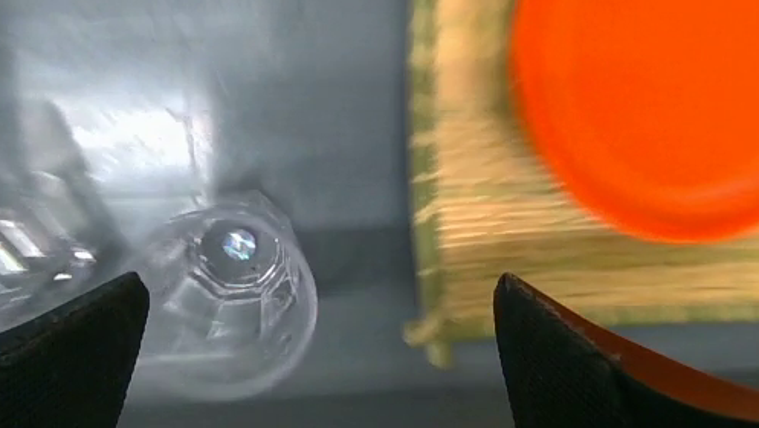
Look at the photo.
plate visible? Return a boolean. true
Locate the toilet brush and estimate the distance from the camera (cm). not visible
